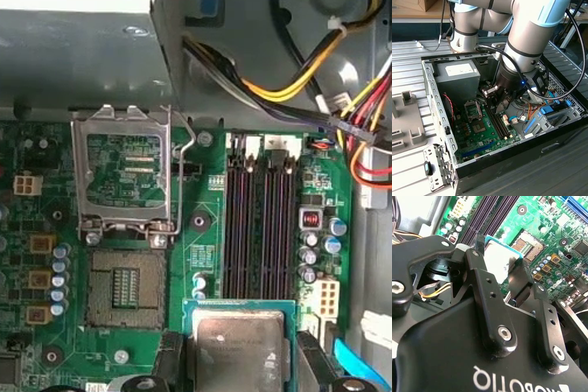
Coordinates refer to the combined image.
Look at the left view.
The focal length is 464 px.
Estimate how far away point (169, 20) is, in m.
0.150
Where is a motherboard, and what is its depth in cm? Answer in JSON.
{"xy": [21, 275], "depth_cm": 24.1}
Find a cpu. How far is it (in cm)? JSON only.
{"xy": [238, 359], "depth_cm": 15.1}
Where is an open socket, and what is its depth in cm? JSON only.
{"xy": [123, 289], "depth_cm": 24.2}
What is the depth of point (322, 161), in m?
0.244
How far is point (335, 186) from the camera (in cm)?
24.4
